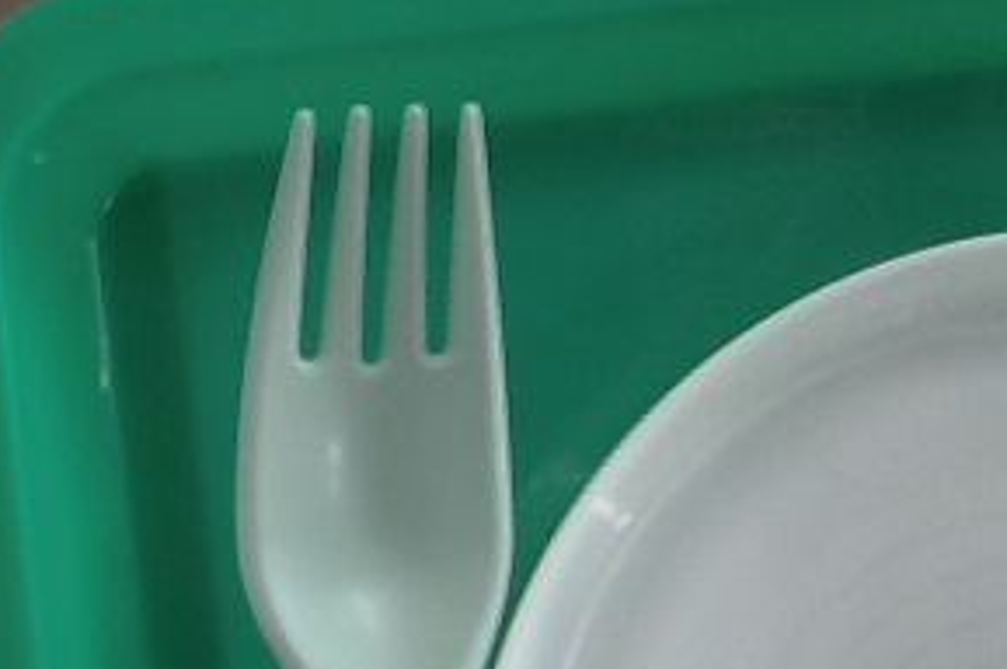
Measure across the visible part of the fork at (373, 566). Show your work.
True span: about 2.6 cm
Opposite edges: (242, 566), (510, 566)
Span in the image = 510 - 242 = 268 px
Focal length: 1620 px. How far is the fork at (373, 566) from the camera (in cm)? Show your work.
Depth = focal length * true span / span in the image = 1620 * 2.6 / 268 = 15.7 cm
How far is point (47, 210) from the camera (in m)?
0.24
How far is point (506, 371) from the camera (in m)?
0.25
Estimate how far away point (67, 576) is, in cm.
22.8
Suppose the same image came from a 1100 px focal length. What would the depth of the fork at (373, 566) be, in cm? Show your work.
Depth = focal length * true span / span in the image = 1100 * 2.6 / 268 = 10.7 cm
